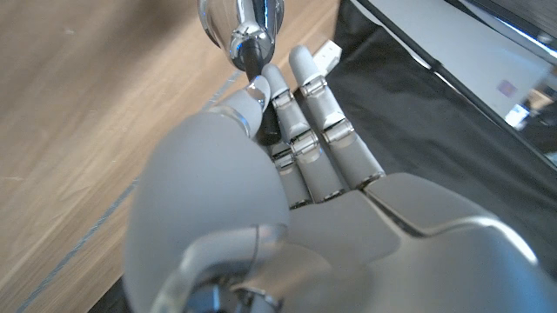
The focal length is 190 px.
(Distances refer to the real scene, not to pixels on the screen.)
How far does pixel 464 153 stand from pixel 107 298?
1207 mm

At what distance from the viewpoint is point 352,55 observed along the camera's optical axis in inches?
25.53

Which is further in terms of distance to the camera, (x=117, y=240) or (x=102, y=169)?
(x=117, y=240)

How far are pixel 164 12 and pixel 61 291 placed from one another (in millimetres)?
649

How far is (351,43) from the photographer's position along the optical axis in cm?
66.8

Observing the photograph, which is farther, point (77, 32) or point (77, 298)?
point (77, 298)

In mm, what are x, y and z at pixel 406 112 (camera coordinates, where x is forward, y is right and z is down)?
(583, 397, -136)

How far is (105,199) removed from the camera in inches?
15.13

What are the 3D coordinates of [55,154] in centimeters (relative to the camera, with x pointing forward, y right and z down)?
(26.5, -29.9, -0.9)

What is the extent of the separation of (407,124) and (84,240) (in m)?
0.860

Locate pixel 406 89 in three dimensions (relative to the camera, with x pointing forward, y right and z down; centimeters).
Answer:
(59.5, 40.8, -20.5)

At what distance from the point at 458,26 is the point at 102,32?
206.4 centimetres

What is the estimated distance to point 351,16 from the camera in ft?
2.225

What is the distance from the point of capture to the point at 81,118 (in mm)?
259

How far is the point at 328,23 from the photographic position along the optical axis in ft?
1.791

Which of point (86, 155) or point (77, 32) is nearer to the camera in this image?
point (77, 32)

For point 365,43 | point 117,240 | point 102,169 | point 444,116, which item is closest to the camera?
point 102,169

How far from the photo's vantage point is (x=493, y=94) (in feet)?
4.216

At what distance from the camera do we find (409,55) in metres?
0.613

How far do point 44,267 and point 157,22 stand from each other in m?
0.492

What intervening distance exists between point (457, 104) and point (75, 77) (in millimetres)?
840

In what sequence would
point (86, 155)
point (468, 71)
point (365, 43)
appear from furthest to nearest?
point (468, 71), point (365, 43), point (86, 155)

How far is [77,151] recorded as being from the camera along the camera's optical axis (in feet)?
0.931
